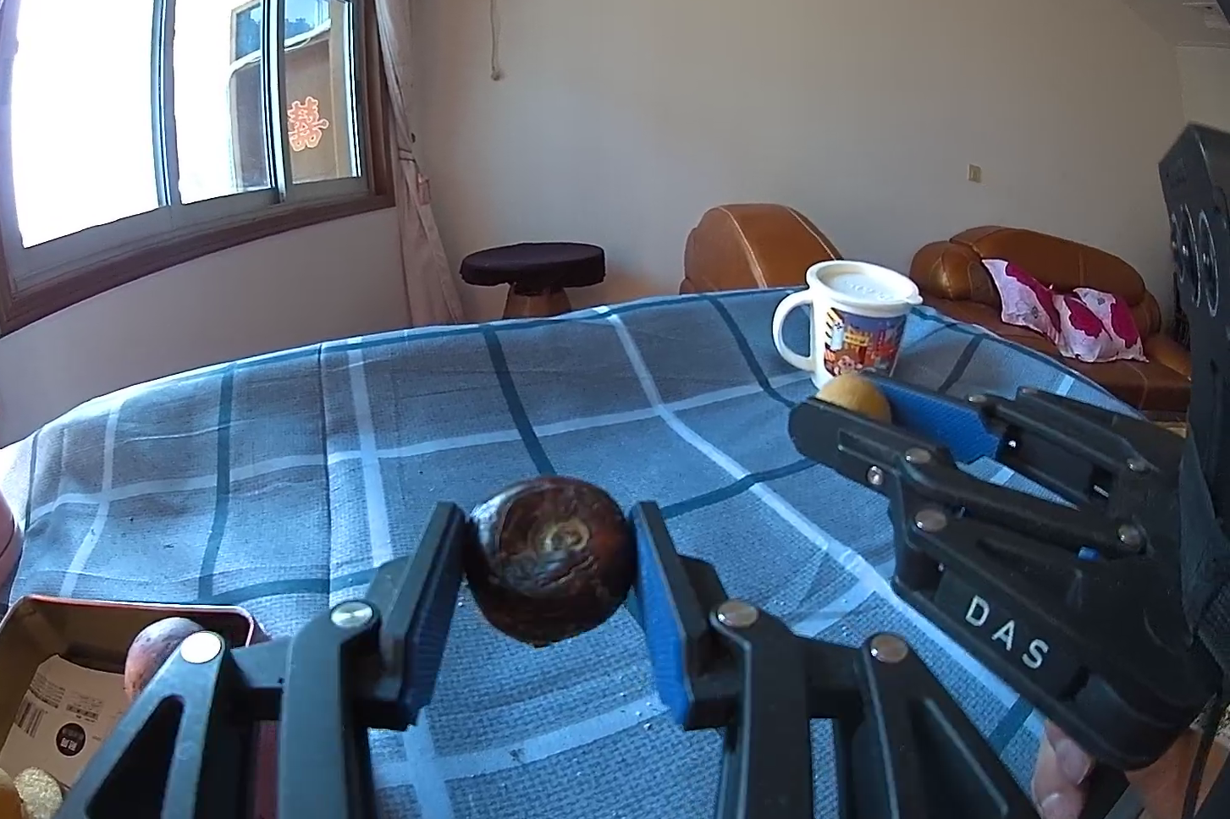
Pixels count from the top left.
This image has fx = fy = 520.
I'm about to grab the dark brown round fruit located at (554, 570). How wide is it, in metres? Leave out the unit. 0.04
